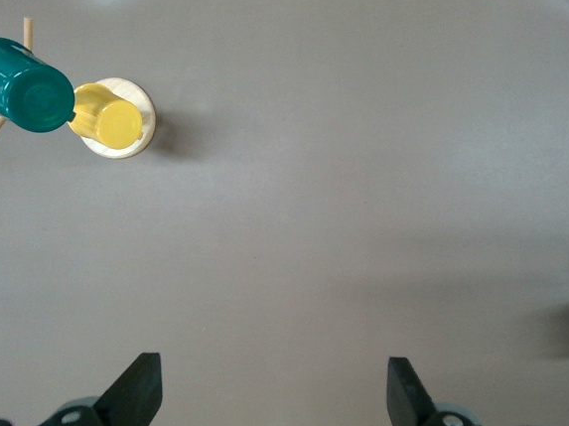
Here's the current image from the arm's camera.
Robot self-check: advance 40 cm in gripper direction; still short of the dark-green cup?
No.

what in-plane offset gets the end effector aligned with the dark-green cup in the wrist cam view
Reply in plain English.
Jog 24.9 cm to the left and 18.1 cm up.

